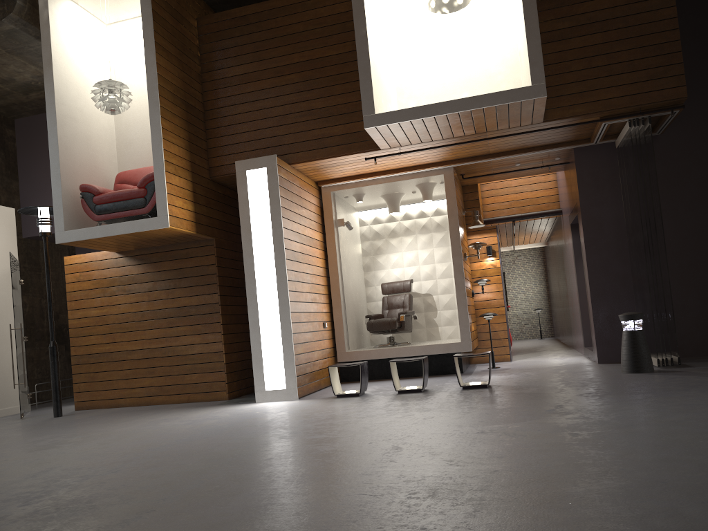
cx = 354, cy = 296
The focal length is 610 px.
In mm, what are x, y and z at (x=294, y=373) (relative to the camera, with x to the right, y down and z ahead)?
(-731, 951, 7574)

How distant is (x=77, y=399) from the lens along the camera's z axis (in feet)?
29.3

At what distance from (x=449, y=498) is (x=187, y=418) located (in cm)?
454

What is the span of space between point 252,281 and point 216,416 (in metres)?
1.85

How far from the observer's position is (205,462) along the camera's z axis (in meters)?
4.22

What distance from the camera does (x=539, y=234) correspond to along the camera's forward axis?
45.4ft

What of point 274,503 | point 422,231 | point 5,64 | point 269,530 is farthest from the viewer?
point 422,231

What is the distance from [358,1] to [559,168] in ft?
14.9

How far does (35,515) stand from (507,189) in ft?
33.4

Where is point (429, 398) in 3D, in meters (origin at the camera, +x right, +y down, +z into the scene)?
(0.79, 1.09, 6.49)

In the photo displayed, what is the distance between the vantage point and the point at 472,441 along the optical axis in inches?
160

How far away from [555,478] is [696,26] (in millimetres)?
7846

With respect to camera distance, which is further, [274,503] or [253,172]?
[253,172]

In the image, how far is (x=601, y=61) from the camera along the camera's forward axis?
7228mm

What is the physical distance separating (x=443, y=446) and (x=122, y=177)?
21.1 feet

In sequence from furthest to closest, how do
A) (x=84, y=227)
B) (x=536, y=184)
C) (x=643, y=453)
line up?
1. (x=536, y=184)
2. (x=84, y=227)
3. (x=643, y=453)

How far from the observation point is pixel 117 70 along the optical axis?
29.3 ft

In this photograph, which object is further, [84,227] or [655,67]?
[84,227]

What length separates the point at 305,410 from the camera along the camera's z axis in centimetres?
649

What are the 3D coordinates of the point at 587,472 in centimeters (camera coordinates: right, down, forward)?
(116, 88, 304)

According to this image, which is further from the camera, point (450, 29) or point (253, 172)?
point (450, 29)

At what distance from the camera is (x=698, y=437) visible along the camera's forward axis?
3568 millimetres

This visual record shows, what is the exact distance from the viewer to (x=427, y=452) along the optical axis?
3.85 m
